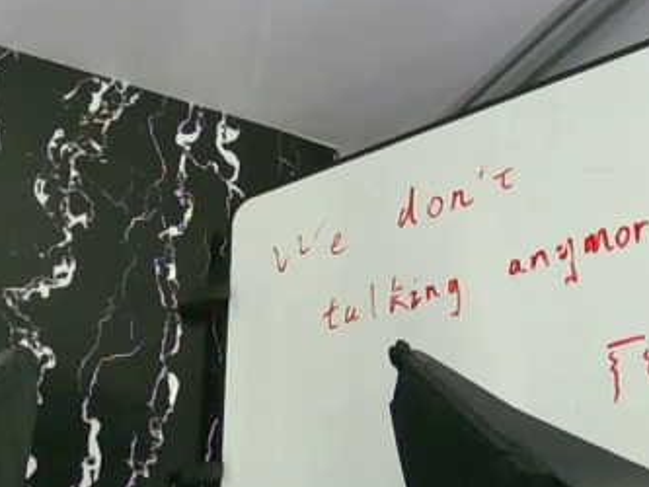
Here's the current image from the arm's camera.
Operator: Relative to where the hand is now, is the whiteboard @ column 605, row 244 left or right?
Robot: right
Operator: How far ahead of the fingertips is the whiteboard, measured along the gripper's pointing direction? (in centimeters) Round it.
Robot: 22
